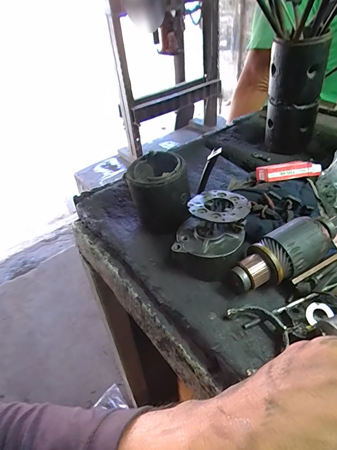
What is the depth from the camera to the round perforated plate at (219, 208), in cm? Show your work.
Edges: (187, 206), (251, 206)
Actual size across the line of sight ≈ 7.5 cm
Size in pixels = 251 - 187 = 64 px
Focal length ≈ 290 px
Distance = focal length × actual size / size in pixels = 290 × 7.5 / 64 = 34.0 cm
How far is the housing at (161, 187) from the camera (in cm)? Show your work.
Edges: (157, 150), (157, 233)
Actual size across the line of sight ≈ 11.4 cm
Size in pixels = 233 - 150 = 83 px
Distance = focal length × actual size / size in pixels = 290 × 11.4 / 83 = 39.8 cm
